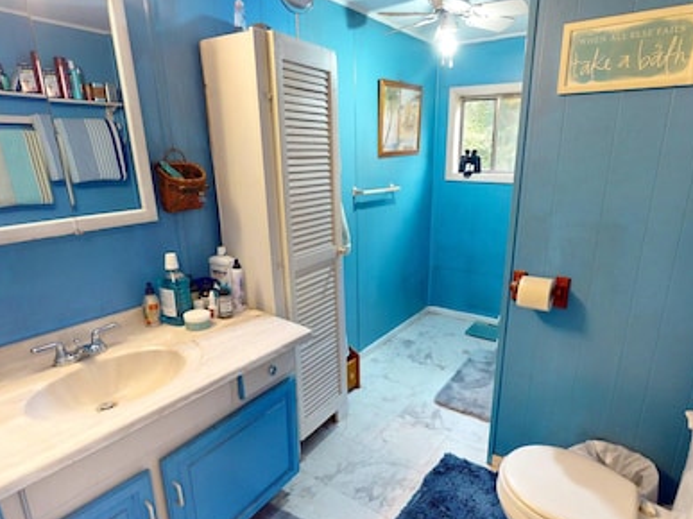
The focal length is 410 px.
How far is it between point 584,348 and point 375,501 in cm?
103

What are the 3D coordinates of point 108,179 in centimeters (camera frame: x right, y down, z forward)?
(-75, -25, 139)

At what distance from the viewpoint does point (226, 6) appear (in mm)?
1668

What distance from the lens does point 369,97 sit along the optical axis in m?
2.49

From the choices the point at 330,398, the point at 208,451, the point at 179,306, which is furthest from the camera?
the point at 330,398

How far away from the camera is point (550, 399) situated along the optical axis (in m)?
1.54

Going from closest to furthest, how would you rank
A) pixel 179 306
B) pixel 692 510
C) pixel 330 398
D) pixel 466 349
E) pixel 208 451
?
1. pixel 692 510
2. pixel 208 451
3. pixel 179 306
4. pixel 330 398
5. pixel 466 349

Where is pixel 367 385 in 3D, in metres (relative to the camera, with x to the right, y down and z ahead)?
(0.14, 0.78, 2.52)

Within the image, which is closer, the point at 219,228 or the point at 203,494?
the point at 203,494

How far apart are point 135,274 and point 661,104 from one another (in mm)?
1766

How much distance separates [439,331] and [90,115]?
2638 millimetres

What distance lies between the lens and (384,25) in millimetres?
2496

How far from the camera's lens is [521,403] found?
63.7 inches

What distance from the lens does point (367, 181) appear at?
2600mm

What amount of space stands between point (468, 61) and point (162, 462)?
3016 mm

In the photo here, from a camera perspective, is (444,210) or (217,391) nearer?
(217,391)

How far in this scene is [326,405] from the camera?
2.04 metres

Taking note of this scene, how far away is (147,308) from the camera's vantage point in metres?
1.52

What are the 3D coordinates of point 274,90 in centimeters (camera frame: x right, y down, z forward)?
(-24, -59, 151)

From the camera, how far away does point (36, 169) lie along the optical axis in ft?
4.04

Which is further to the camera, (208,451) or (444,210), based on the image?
(444,210)

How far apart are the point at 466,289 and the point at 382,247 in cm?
96

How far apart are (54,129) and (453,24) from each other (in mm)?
1839
